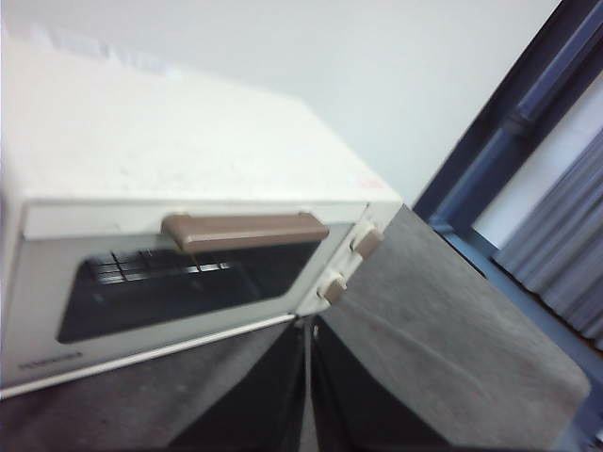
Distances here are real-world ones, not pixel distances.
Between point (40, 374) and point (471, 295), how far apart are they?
774 mm

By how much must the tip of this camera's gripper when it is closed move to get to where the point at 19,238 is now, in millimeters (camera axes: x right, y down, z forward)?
(-150, -23, 98)

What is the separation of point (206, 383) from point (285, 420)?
366mm

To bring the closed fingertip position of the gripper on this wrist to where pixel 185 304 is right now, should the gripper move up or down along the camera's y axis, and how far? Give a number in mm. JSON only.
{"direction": "down", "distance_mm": 38}

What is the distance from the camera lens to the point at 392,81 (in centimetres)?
109.7

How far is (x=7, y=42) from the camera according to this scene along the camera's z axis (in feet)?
1.003

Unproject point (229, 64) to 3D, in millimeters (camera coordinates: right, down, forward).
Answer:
(-142, -292, 772)

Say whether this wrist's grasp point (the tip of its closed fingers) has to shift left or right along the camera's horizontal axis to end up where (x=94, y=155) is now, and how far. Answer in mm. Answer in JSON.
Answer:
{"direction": "left", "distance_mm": 128}

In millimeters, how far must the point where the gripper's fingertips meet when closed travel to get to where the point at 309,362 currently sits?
29

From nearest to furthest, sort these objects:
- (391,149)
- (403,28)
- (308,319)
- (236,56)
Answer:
(308,319) → (236,56) → (403,28) → (391,149)

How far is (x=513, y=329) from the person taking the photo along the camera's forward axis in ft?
2.765

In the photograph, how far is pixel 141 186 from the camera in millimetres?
255

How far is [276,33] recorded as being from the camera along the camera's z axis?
2.556 feet

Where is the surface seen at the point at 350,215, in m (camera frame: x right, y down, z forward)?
(0.041, -0.011, 0.418)

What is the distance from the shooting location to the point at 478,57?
4.129 ft

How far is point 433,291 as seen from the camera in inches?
31.79

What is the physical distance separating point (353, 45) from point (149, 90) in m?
0.663

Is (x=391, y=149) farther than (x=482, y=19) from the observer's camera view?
Yes

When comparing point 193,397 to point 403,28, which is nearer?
point 193,397

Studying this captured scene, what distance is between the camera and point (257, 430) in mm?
69

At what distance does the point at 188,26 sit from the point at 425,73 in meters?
0.709

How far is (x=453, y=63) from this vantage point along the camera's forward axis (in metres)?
1.207

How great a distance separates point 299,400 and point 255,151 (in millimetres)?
299

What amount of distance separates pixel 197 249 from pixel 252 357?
0.239 m

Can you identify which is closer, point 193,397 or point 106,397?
point 106,397

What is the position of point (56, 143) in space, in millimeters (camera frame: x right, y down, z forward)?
(-144, -47, 246)

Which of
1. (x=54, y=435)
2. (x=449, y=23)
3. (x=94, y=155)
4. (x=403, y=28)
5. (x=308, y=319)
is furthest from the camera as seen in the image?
(x=449, y=23)
